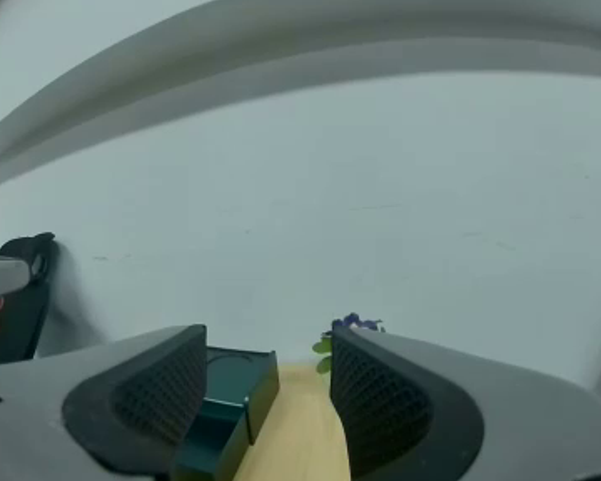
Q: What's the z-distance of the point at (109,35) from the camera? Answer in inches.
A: 14.5 in
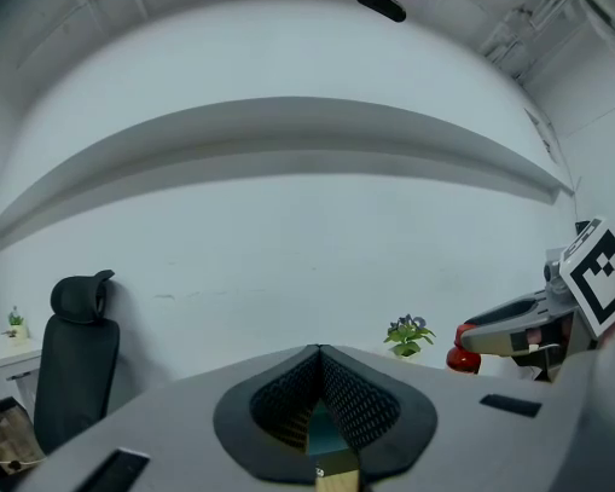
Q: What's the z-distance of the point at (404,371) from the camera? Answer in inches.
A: 2.7 in
